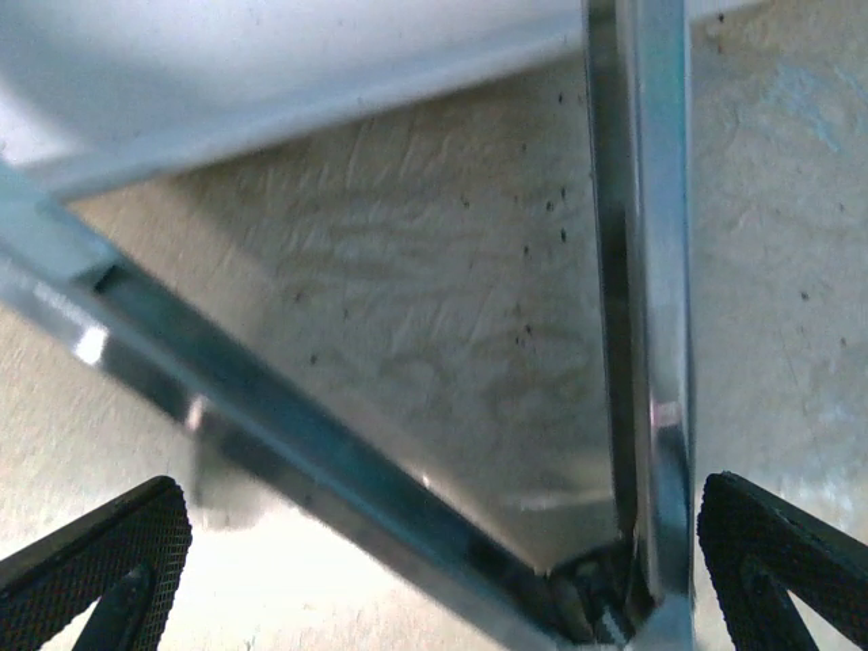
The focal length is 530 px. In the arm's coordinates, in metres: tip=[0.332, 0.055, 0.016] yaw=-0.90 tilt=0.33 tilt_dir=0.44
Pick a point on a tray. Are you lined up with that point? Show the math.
Tray: at (273, 69)
Going straight down, the gripper lands at: (438, 479)
Error right in the picture ≈ -0.027 m
Error up in the picture ≈ 0.075 m
Picture right, in the arm's axes = (cos(yaw), sin(yaw)) = (cos(-0.90), sin(-0.90)) = (0.622, -0.783)
Picture up, in the arm's axes = (-sin(yaw), cos(yaw)) = (0.783, 0.622)
Move = error right * picture right + error up * picture up = -0.027 * (0.622, -0.783) + 0.075 * (0.783, 0.622) = (0.042, 0.068) m
Goal = tip + move = (0.332, 0.055) + (0.042, 0.068) = (0.374, 0.123) m
Length of the move = sqrt(0.042^2 + 0.068^2) = 0.080 m
Lined up (within 0.02 m)? 0.080 >= 0.02, so no
